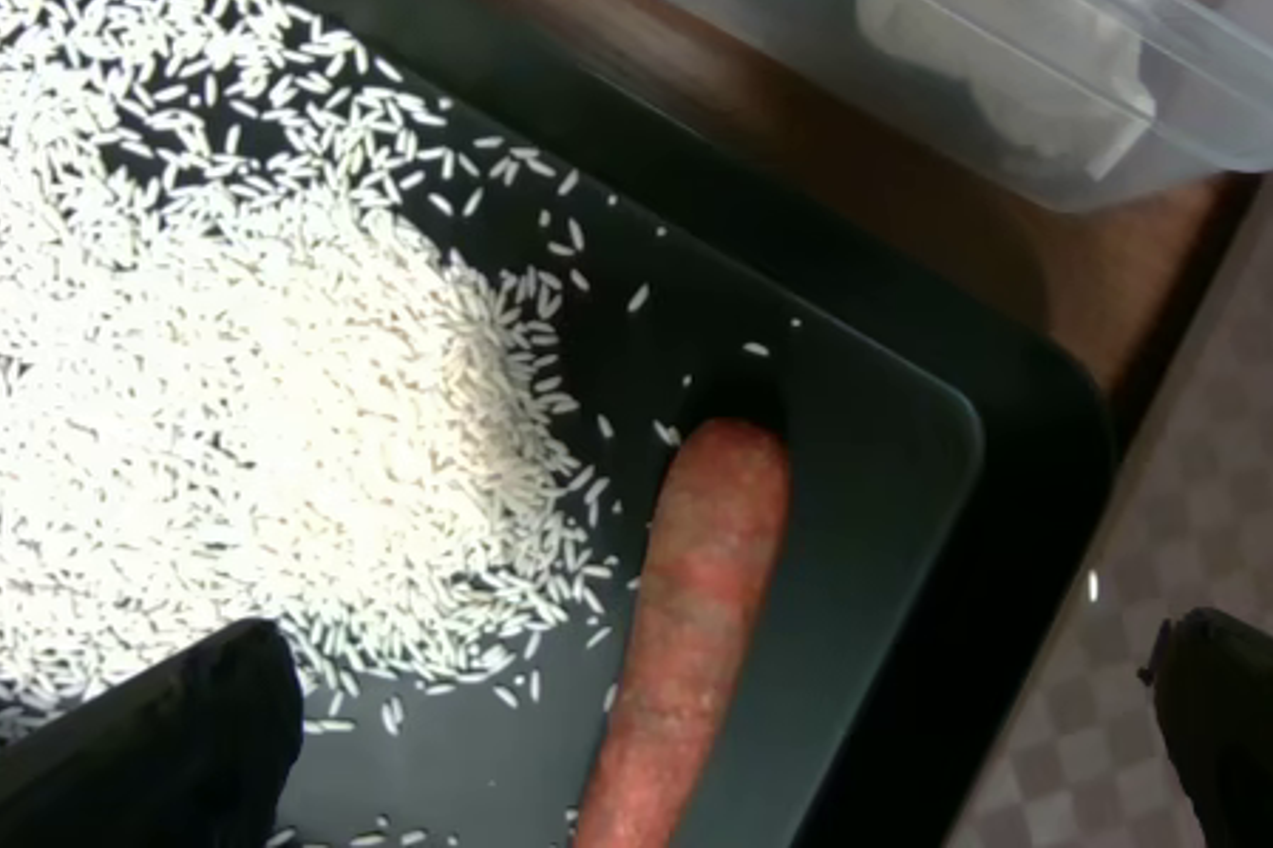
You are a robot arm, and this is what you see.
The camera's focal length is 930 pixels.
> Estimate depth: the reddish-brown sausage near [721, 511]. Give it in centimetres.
About 18.7cm from the camera.
